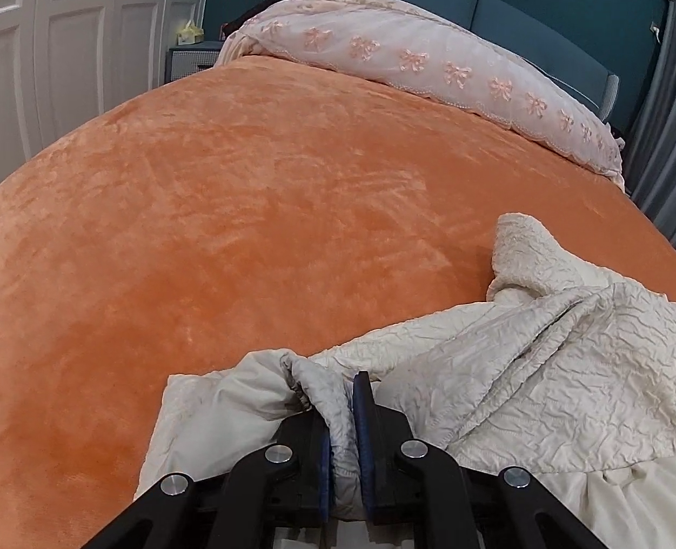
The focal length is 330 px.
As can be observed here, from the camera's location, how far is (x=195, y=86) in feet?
1.669

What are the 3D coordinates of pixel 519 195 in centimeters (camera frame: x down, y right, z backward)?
(-12.5, 27.5, -44.7)

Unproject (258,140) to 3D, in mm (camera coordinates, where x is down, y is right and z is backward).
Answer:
(-152, -88, -349)

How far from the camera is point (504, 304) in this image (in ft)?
0.628

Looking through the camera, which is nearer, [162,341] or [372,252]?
[162,341]

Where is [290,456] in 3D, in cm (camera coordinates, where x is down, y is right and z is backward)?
(4.4, -1.2, -7.3)

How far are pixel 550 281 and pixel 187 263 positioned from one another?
227mm

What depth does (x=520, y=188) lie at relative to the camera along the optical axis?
0.472 meters

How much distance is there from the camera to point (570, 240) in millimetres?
387

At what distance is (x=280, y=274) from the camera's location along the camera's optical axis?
202mm

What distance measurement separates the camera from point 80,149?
26.6 centimetres

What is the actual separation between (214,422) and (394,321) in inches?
5.00

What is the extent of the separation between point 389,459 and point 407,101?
883mm

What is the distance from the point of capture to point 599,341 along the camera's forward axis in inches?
5.45

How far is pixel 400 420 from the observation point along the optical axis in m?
0.091

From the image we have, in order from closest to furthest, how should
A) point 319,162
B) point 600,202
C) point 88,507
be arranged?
1. point 88,507
2. point 319,162
3. point 600,202

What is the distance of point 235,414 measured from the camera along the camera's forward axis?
0.329 feet

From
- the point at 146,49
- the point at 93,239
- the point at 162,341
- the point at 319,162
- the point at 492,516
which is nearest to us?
the point at 492,516

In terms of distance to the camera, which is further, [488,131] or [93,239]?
[488,131]

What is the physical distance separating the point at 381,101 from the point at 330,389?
0.742 meters

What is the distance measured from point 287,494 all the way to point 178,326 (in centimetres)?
11.7

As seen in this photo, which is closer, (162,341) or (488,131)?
(162,341)

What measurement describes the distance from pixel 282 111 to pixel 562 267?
0.431 meters
